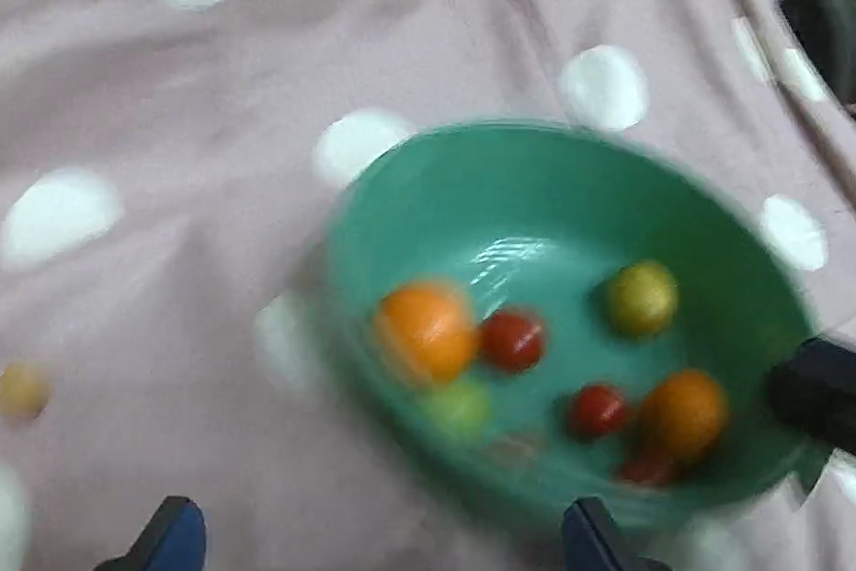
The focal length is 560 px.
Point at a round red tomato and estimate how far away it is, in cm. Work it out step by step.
Location: (513, 336)
Edges: (513, 309), (513, 373)
Apparent size = 373 - 309 = 64 px
Physical size ~ 2.9 cm
Depth = focal length * physical size / apparent size = 560 * 2.9 / 64 = 25.4 cm
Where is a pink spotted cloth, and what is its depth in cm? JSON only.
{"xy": [48, 83], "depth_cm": 24.2}
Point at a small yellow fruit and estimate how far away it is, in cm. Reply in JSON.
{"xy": [641, 294], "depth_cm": 26.2}
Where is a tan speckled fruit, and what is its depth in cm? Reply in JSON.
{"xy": [22, 390], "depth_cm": 21.9}
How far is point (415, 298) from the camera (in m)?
0.23
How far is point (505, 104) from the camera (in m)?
0.39
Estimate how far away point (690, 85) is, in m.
0.38
